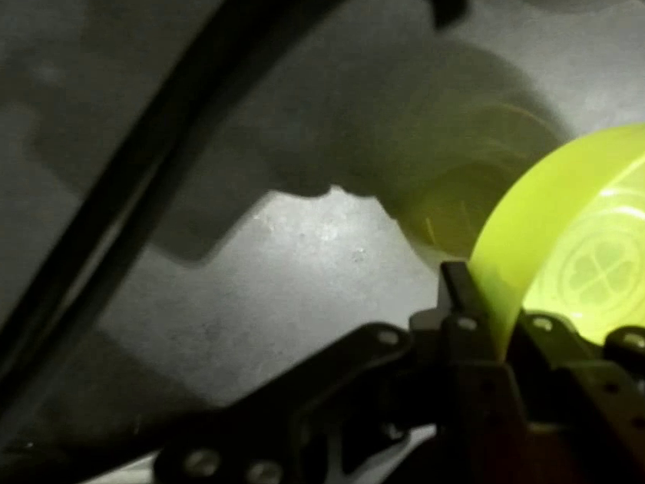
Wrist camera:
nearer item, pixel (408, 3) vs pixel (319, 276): pixel (408, 3)
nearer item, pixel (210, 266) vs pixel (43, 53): pixel (43, 53)
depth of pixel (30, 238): 21.6 centimeters
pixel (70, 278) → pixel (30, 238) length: 2.0 centimeters
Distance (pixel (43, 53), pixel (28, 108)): 1.9 centimeters
